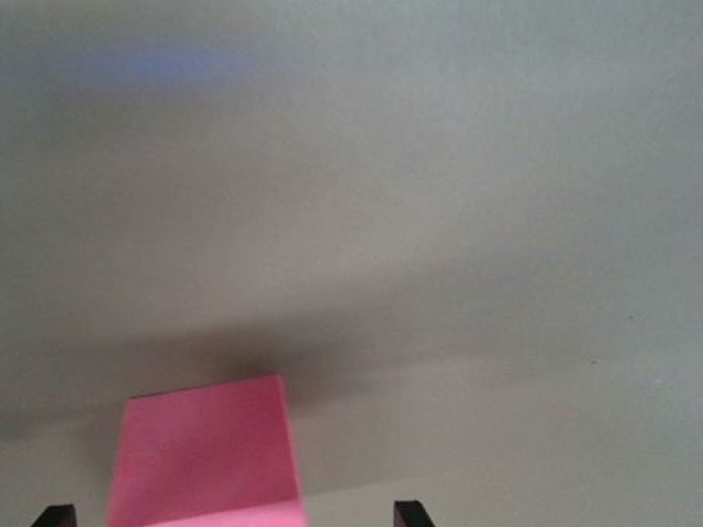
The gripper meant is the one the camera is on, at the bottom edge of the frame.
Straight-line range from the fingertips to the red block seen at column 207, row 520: 10 millimetres.
